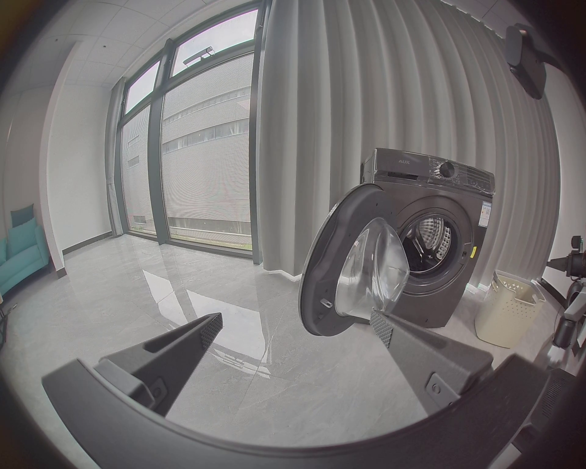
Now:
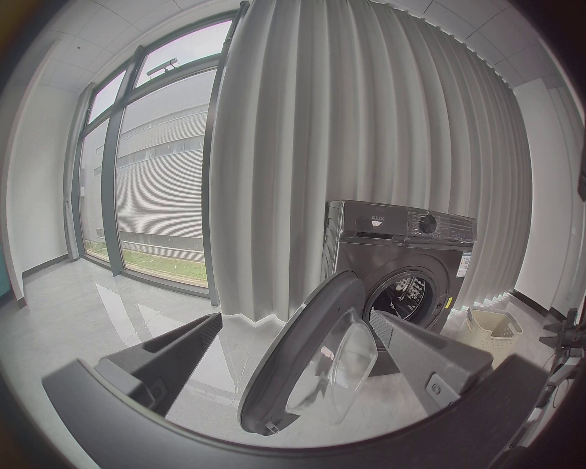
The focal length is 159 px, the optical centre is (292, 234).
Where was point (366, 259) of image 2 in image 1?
[396, 196]
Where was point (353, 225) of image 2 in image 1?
[385, 166]
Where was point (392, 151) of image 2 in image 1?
[419, 119]
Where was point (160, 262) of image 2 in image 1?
[205, 229]
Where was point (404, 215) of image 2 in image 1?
[426, 161]
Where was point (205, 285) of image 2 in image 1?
[249, 247]
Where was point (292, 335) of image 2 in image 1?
[347, 202]
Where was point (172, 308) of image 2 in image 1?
[217, 266]
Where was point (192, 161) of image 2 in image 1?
[237, 136]
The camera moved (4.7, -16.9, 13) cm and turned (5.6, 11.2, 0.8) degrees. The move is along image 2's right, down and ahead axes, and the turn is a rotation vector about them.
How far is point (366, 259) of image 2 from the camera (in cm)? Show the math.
Match in image 1: (396, 196)
Lens distortion: too large to triangulate
Estimated depth ~ 46.6 cm
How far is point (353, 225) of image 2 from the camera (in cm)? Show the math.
Match in image 1: (385, 166)
Lens distortion: too large to triangulate
Estimated depth ~ 44.1 cm
